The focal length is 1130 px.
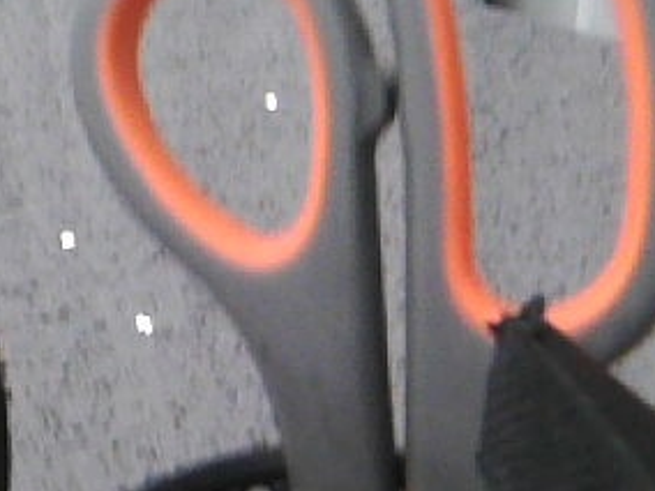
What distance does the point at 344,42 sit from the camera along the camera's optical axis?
0.478 feet

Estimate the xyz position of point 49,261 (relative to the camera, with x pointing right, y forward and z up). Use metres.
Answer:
(-0.083, 0.337, -0.005)

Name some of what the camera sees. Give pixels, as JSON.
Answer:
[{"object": "scissors", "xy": [395, 174]}]

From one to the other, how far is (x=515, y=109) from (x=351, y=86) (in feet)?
0.858

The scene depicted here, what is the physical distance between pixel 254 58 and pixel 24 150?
0.098 meters

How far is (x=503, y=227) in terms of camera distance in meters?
0.347

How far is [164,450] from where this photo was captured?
0.925 ft

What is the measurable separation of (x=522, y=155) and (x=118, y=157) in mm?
238

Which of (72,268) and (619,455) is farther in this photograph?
(72,268)

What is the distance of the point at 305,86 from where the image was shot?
414 mm

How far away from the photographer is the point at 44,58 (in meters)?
0.434

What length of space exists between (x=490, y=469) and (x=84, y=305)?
21.9 centimetres

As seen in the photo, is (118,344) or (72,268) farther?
(72,268)

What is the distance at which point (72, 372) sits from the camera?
0.303m

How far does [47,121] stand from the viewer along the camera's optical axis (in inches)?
15.72

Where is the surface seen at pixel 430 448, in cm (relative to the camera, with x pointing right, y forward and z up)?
(1.2, 14.5, -2.5)

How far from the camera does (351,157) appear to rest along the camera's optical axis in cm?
14.1

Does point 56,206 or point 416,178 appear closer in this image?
point 416,178
